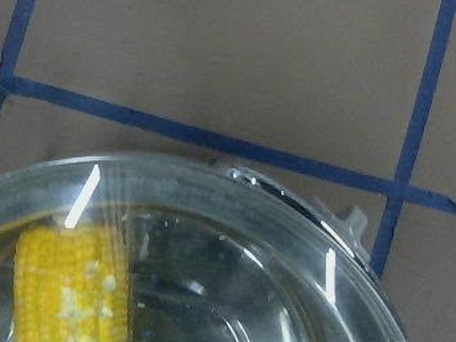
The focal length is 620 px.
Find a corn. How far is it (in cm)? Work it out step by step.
Location: (70, 272)
Edge pixels: (15, 324), (127, 324)
Size in pixels = 127 − 15 = 112 px
True size ≈ 4.6 cm
Distance = focal length × true size / size in pixels = 620 × 4.6 / 112 = 25.5 cm
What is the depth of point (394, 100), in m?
0.366
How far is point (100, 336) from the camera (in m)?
0.250
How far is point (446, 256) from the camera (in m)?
0.368
